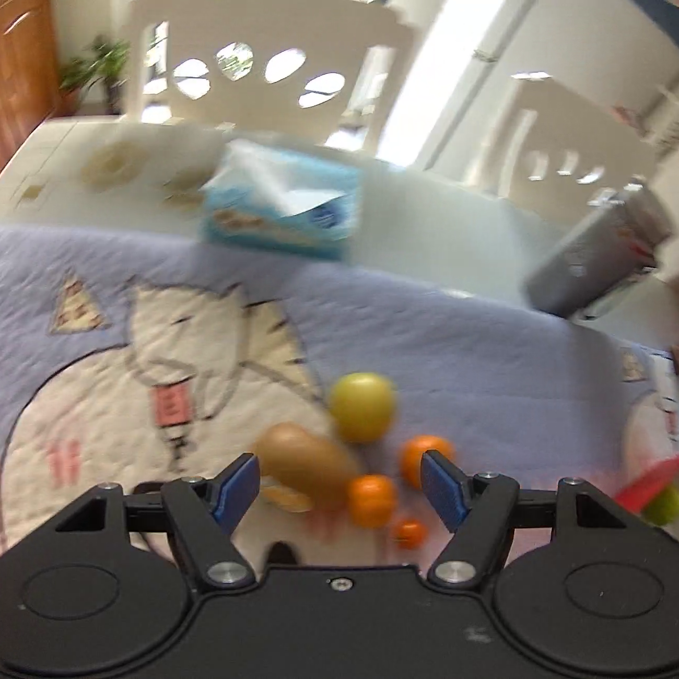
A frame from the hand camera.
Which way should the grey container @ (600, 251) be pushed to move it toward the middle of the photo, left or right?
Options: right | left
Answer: left
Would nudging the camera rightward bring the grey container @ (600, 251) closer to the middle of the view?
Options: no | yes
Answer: yes
